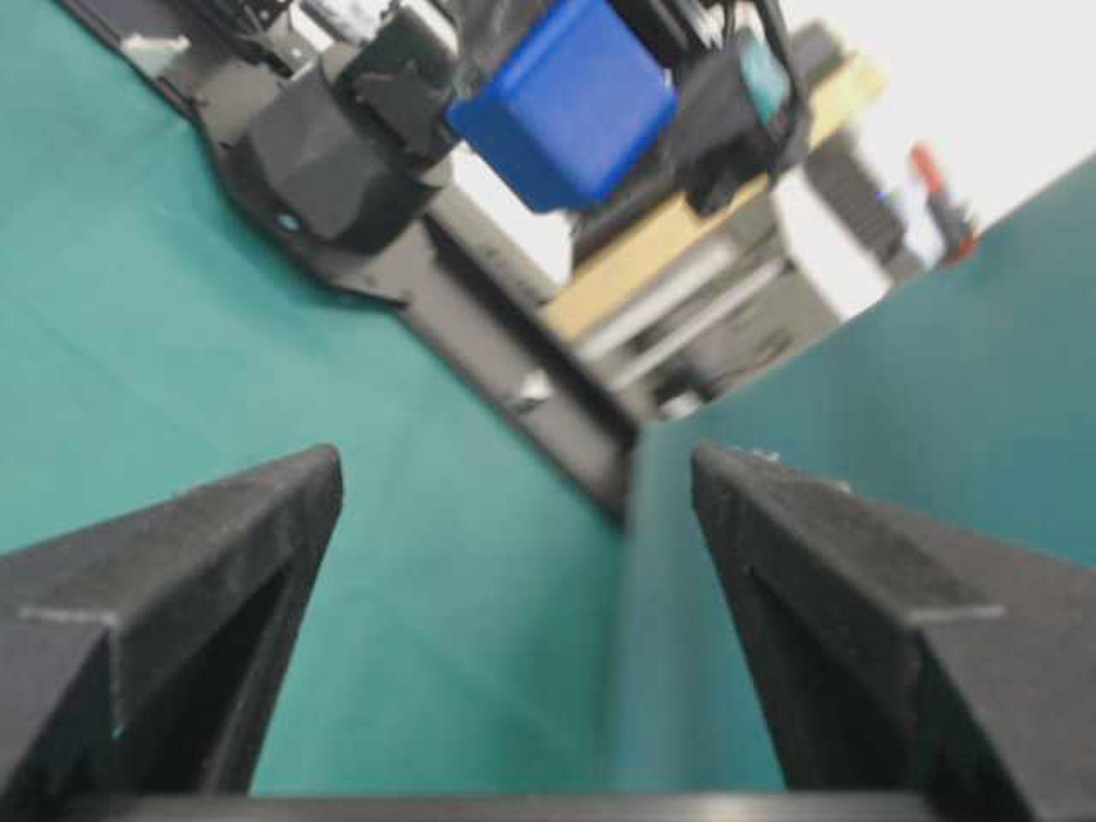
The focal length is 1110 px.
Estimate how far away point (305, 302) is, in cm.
68.8
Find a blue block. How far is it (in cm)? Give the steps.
Position in the image: (564, 101)
Opposite edges: (504, 177), (640, 39)
Apparent size = sqrt((640 - 504)^2 + (177 - 39)^2) = 194 px
True size ≈ 4.9 cm
Depth = focal length * true size / apparent size = 1110 * 4.9 / 194 = 28.0 cm
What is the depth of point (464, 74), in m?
0.289
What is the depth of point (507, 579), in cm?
70.8
